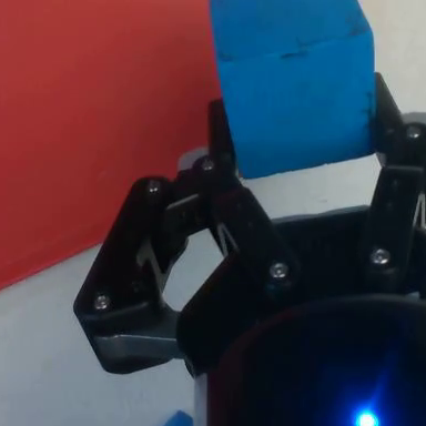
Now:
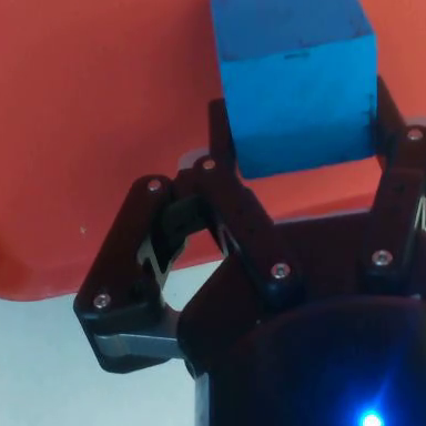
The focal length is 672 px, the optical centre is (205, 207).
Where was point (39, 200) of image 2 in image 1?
out of view
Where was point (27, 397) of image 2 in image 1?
out of view
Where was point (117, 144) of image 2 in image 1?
out of view
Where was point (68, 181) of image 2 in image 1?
out of view
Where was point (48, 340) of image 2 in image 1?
out of view
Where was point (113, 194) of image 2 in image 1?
out of view
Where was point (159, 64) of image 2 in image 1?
out of view
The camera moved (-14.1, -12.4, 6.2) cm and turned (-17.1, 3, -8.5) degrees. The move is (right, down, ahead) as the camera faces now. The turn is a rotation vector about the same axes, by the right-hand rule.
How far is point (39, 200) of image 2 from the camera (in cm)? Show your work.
Same point in image 1: out of view, so can't triangulate
Depth by eye ~ 33.7 cm
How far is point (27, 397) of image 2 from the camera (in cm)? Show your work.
Same point in image 1: out of view, so can't triangulate
Depth by eye ~ 44.8 cm
